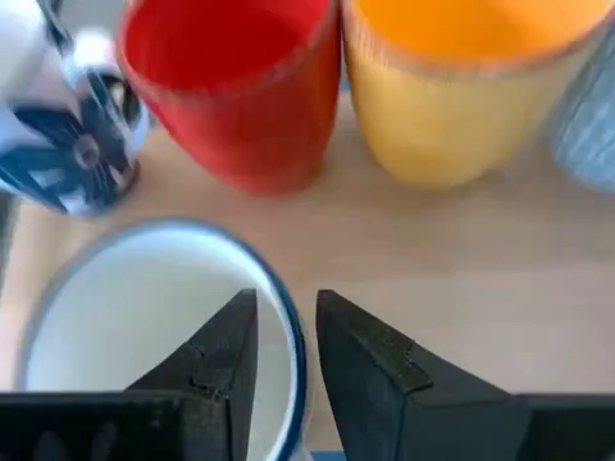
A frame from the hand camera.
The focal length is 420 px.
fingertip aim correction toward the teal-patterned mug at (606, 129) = Right: 0.13 m, up: 0.04 m.
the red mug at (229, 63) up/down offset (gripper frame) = Up: 0.07 m.
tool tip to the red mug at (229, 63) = 0.15 m.
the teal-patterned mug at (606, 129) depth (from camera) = 0.17 m.
